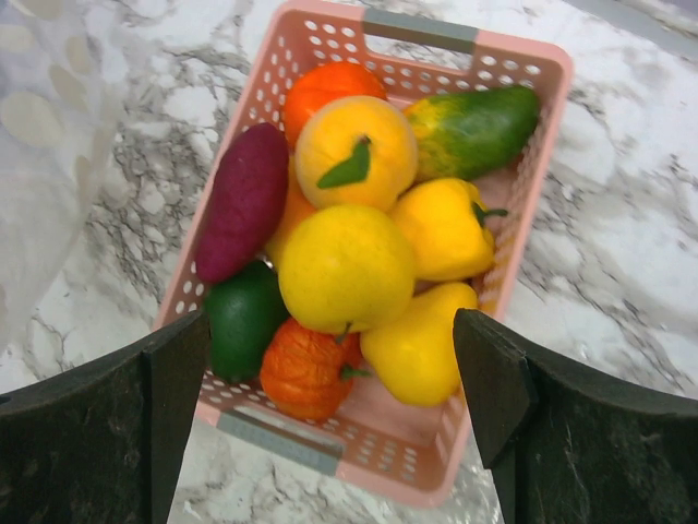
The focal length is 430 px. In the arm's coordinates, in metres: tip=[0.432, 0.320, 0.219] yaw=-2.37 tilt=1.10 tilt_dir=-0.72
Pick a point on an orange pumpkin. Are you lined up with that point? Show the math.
Orange pumpkin: pixel (309, 371)
Spot straight below the gripper: (370, 334)
Offset right in the image: about -0.040 m
Offset up in the image: about -0.022 m
Image right, in the arm's axes = (cos(yaw), sin(yaw)) = (cos(-2.37), sin(-2.37)) = (-0.717, -0.697)
Image up, in the arm's axes = (-sin(yaw), cos(yaw)) = (0.697, -0.717)
Move = offset right * image right + offset up * image up = -0.040 * (-0.717, -0.697) + (-0.022) * (0.697, -0.717) = (0.013, 0.044) m
Target = tip + move = (0.432, 0.320) + (0.013, 0.044) = (0.445, 0.364) m
Distance to move = sqrt(0.013^2 + 0.044^2) = 0.046 m
Lined up (within 0.02 m)? 0.046 >= 0.02, so no
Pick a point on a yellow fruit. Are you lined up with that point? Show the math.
Yellow fruit: pixel (347, 262)
Spot straight below the gripper: (370, 334)
Offset right in the image: about -0.005 m
Offset up in the image: about 0.036 m
Image right, in the arm's axes = (cos(yaw), sin(yaw)) = (cos(-2.37), sin(-2.37)) = (-0.717, -0.697)
Image up, in the arm's axes = (-sin(yaw), cos(yaw)) = (0.697, -0.717)
Move = offset right * image right + offset up * image up = -0.005 * (-0.717, -0.697) + 0.036 * (0.697, -0.717) = (0.029, -0.022) m
Target = tip + move = (0.432, 0.320) + (0.029, -0.022) = (0.461, 0.298) m
Distance to move = sqrt(0.029^2 + (-0.022)^2) = 0.036 m
Lined up (within 0.02 m)? 0.036 >= 0.02, so no
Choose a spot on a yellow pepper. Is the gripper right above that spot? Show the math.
Yellow pepper: pixel (442, 213)
Spot straight below the gripper: (370, 334)
Offset right in the image: about 0.048 m
Offset up in the image: about 0.077 m
Image right, in the arm's axes = (cos(yaw), sin(yaw)) = (cos(-2.37), sin(-2.37)) = (-0.717, -0.697)
Image up, in the arm's axes = (-sin(yaw), cos(yaw)) = (0.697, -0.717)
Move = offset right * image right + offset up * image up = 0.048 * (-0.717, -0.697) + 0.077 * (0.697, -0.717) = (0.019, -0.089) m
Target = tip + move = (0.432, 0.320) + (0.019, -0.089) = (0.451, 0.231) m
Distance to move = sqrt(0.019^2 + (-0.089)^2) = 0.091 m
Lined up (within 0.02 m)? 0.091 >= 0.02, so no
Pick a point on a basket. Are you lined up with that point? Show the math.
Basket: pixel (396, 450)
Spot straight below the gripper: (370, 334)
Offset right in the image: about 0.012 m
Offset up in the image: about -0.077 m
Image right, in the arm's axes = (cos(yaw), sin(yaw)) = (cos(-2.37), sin(-2.37)) = (-0.717, -0.697)
Image up, in the arm's axes = (-sin(yaw), cos(yaw)) = (0.697, -0.717)
Move = offset right * image right + offset up * image up = 0.012 * (-0.717, -0.697) + (-0.077) * (0.697, -0.717) = (-0.062, 0.047) m
Target = tip + move = (0.432, 0.320) + (-0.062, 0.047) = (0.370, 0.367) m
Distance to move = sqrt((-0.062)^2 + 0.047^2) = 0.078 m
Lined up (within 0.02 m)? 0.078 >= 0.02, so no
